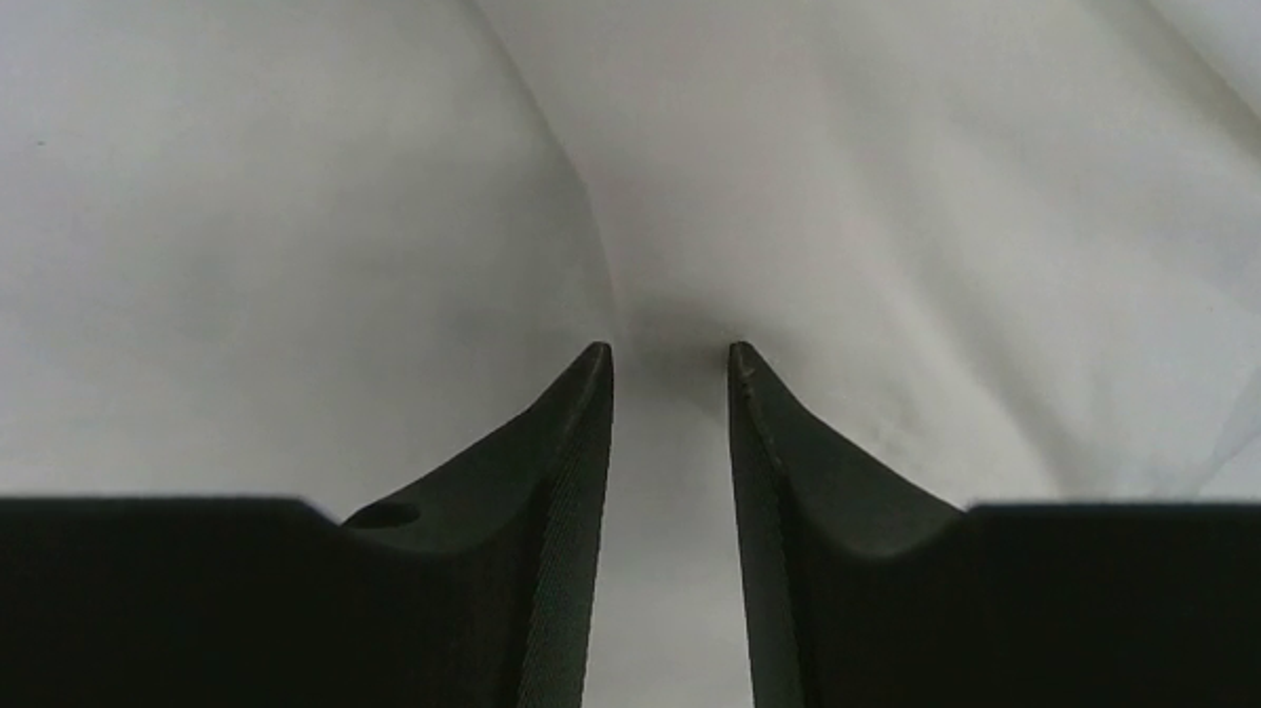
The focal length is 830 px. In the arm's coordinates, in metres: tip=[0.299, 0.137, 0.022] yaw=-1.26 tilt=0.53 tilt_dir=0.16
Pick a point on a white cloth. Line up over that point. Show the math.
White cloth: at (912, 66)
Going straight down, the gripper lands at: (664, 343)
Offset right in the image ≈ 0.042 m
Offset up in the image ≈ 0.051 m
Image right, in the arm's axes = (cos(yaw), sin(yaw)) = (cos(-1.26), sin(-1.26)) = (0.306, -0.952)
Image up, in the arm's axes = (-sin(yaw), cos(yaw)) = (0.952, 0.306)
Move = offset right × image right + offset up × image up = 0.042 × (0.306, -0.952) + 0.051 × (0.952, 0.306) = (0.061, -0.024) m
Target = tip + move = (0.299, 0.137) + (0.061, -0.024) = (0.360, 0.113) m
Length of the move = √(0.061² + (-0.024)²) = 0.066 m
Already lined up (within 0.02 m)? 0.066 ≥ 0.02, so no
